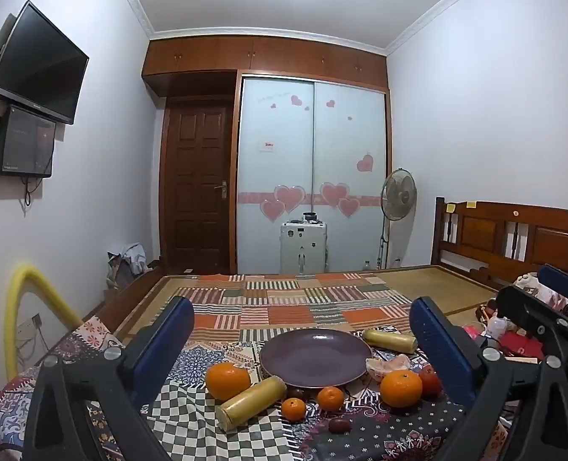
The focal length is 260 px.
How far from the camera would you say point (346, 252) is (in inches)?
97.65

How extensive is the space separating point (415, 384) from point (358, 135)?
245.6cm

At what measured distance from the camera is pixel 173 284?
1348mm

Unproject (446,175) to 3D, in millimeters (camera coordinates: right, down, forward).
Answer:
(1201, -406, 1624)

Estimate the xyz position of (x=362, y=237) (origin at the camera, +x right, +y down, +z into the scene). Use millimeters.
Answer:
(778, 73, 2484)

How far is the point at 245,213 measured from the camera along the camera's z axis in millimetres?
2353

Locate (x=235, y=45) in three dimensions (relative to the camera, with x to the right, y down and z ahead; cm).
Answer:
(-52.2, -182.5, 206.3)

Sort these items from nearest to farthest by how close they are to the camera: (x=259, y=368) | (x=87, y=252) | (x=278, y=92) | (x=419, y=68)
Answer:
(x=259, y=368), (x=87, y=252), (x=419, y=68), (x=278, y=92)

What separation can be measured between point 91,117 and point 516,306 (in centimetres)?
209.2

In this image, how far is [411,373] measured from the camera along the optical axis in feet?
0.996

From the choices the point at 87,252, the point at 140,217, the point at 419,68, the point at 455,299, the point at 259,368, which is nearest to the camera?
the point at 259,368

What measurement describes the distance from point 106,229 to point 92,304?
1.994ft

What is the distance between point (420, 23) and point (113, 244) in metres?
3.329

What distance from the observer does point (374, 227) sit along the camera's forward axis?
248.7 cm

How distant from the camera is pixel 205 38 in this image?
200.8cm

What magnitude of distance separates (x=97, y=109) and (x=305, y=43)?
2042 mm

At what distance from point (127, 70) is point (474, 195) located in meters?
2.932

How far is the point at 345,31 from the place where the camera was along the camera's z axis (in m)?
2.008

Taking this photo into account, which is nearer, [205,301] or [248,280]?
[205,301]

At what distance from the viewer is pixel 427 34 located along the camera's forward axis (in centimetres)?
151.2

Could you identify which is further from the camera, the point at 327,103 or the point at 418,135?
the point at 327,103

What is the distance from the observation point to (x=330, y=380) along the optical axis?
0.352 metres

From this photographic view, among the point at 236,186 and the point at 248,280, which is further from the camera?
the point at 236,186
